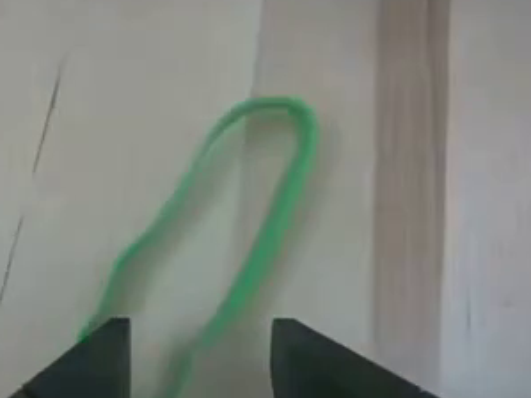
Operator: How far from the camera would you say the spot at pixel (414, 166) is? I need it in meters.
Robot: 0.132 m
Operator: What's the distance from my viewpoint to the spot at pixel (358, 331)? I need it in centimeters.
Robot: 11.9 cm
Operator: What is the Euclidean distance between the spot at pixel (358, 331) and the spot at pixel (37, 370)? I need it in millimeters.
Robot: 65 mm
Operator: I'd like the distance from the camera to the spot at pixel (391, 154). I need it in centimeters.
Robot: 13.2 cm
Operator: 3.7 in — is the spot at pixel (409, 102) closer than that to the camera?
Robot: no
